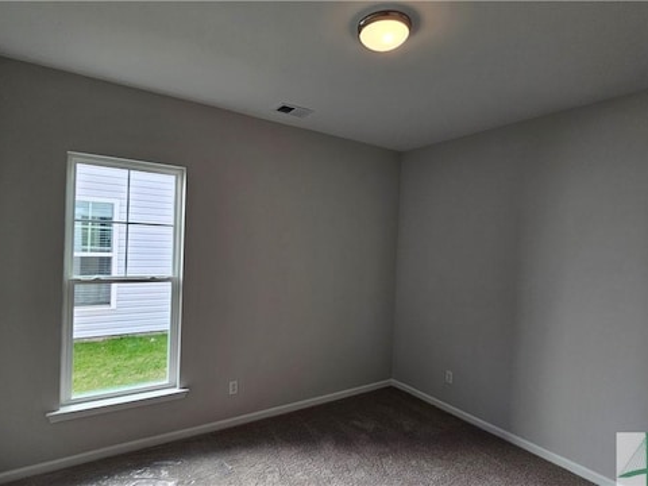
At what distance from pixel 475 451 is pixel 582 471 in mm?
678

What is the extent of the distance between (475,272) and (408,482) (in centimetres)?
181

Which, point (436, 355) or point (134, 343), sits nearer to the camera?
point (134, 343)

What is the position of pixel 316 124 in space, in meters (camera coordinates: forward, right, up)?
(3.26, -0.07, 1.07)

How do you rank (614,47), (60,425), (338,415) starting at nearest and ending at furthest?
(614,47) → (60,425) → (338,415)

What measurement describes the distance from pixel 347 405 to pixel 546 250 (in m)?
2.25

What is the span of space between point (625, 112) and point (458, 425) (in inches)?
108

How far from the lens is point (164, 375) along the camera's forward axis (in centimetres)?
278

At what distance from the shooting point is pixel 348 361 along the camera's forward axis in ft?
12.3

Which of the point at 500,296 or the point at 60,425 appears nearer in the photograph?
the point at 60,425

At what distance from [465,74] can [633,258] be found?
163 cm

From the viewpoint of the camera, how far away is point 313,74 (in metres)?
2.29

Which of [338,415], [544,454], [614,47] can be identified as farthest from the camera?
[338,415]

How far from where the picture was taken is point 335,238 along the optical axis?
143 inches

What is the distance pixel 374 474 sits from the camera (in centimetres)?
250

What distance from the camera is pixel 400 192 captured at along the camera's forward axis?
4.11 m

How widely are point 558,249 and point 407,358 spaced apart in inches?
74.2

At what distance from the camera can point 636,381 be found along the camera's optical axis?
2383mm

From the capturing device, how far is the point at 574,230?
8.84 ft

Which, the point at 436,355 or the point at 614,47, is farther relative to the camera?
the point at 436,355

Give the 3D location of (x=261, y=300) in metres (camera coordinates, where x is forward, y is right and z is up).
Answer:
(3.16, -0.56, -0.51)

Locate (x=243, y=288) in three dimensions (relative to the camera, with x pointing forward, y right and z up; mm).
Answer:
(3057, -693, -388)

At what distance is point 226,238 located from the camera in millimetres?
2955
